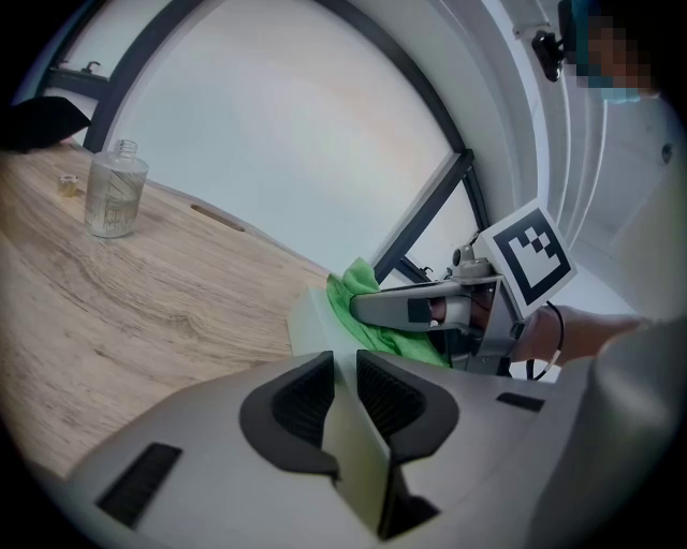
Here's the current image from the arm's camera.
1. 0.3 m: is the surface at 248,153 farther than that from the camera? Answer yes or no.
yes
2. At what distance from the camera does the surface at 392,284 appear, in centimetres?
115.4
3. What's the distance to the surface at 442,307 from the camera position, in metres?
0.113
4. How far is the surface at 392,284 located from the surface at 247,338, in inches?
44.0
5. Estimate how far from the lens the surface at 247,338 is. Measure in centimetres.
13.1
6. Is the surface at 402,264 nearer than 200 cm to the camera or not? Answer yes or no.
yes
